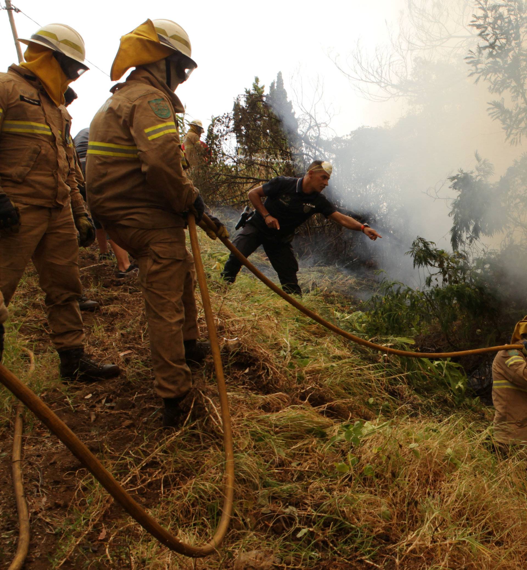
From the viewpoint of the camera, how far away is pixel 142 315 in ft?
13.2

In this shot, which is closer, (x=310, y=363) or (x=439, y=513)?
(x=439, y=513)

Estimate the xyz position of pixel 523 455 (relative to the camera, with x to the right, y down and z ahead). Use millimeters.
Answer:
(1848, 1209, 3400)

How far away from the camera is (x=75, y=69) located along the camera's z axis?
2.88 meters

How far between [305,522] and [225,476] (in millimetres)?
387

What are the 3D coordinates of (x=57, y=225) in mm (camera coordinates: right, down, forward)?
(-1224, -355, 2846)

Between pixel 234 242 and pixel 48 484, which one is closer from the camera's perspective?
pixel 48 484

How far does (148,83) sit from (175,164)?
515 mm

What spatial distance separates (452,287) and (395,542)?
356 centimetres

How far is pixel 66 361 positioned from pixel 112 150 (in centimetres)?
137

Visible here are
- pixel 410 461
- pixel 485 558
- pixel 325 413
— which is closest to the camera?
pixel 485 558

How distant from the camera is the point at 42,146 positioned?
2.73 metres

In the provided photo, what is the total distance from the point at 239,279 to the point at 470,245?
2896 millimetres

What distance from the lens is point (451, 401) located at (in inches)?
158

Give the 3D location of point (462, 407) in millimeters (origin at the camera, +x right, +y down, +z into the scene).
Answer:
(1695, 1042, 4082)

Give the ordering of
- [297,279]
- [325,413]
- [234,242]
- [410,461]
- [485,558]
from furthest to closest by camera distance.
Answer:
[297,279] > [234,242] > [325,413] > [410,461] > [485,558]

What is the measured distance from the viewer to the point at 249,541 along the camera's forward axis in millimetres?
1898

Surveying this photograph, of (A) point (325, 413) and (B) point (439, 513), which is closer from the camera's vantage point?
(B) point (439, 513)

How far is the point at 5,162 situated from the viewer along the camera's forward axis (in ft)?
8.67

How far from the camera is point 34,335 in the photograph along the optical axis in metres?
3.70

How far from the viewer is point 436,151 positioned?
7.41 meters

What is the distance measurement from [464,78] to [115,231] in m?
6.17

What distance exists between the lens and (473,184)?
223 inches
